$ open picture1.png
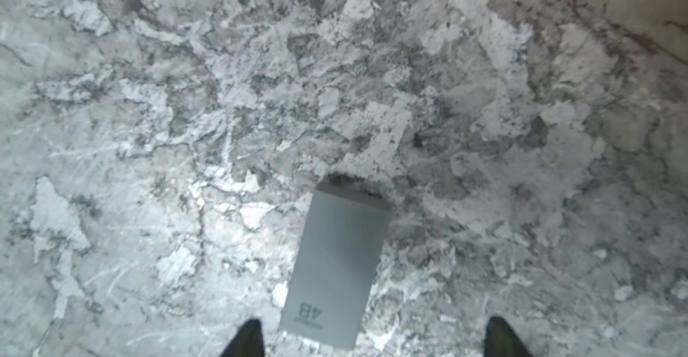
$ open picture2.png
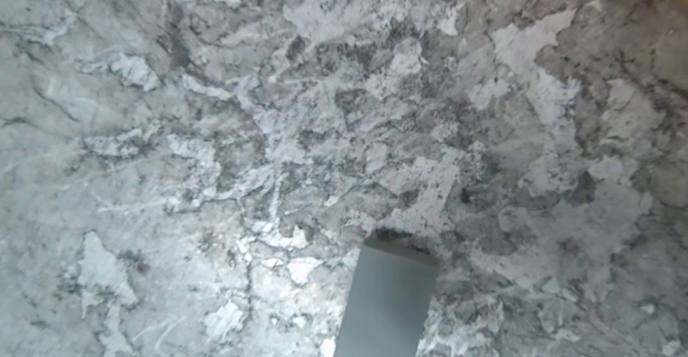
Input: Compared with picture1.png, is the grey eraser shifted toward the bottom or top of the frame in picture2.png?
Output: bottom
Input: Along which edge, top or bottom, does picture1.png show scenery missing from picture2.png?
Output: bottom
